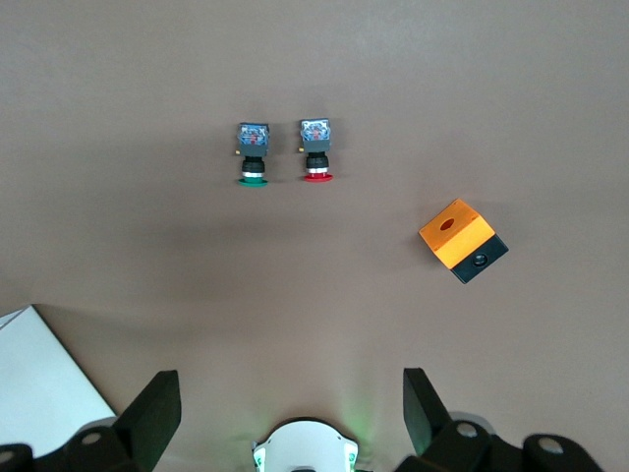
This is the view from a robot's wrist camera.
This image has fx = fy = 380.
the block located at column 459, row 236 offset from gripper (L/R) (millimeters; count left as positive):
-189
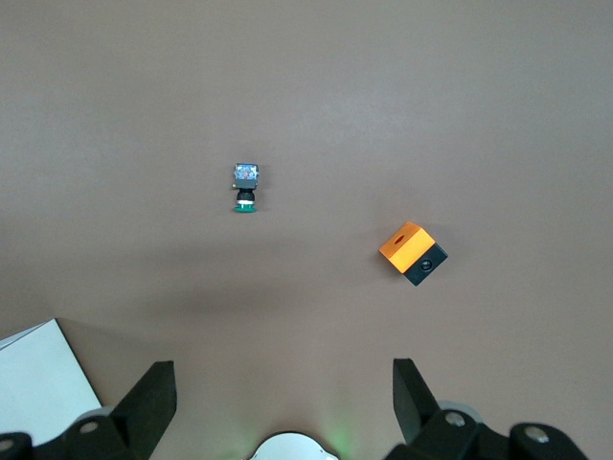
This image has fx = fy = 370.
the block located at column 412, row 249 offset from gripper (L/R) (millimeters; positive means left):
-176
